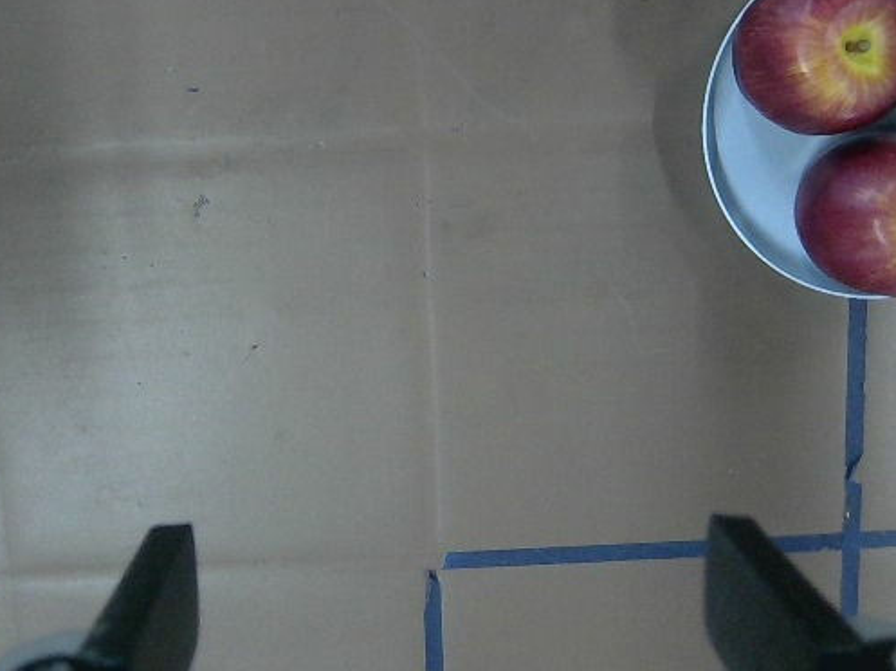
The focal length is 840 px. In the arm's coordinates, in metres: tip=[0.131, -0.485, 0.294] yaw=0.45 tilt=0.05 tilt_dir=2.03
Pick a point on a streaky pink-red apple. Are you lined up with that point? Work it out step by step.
Streaky pink-red apple: at (832, 40)
Going straight down, the gripper lands at: (411, 317)
Error right in the image: about 0.183 m
Error up in the image: about 0.129 m
Image right, in the arm's axes = (cos(yaw), sin(yaw)) = (cos(0.45), sin(0.45)) = (0.900, 0.435)
Image up, in the arm's axes = (-sin(yaw), cos(yaw)) = (-0.435, 0.900)
Move = error right * image right + error up * image up = 0.183 * (0.900, 0.435) + 0.129 * (-0.435, 0.900) = (0.109, 0.196) m
Target = tip + move = (0.131, -0.485) + (0.109, 0.196) = (0.240, -0.289) m
Distance to move = sqrt(0.109^2 + 0.196^2) = 0.224 m
Lined up (within 0.02 m)? 0.224 >= 0.02, so no
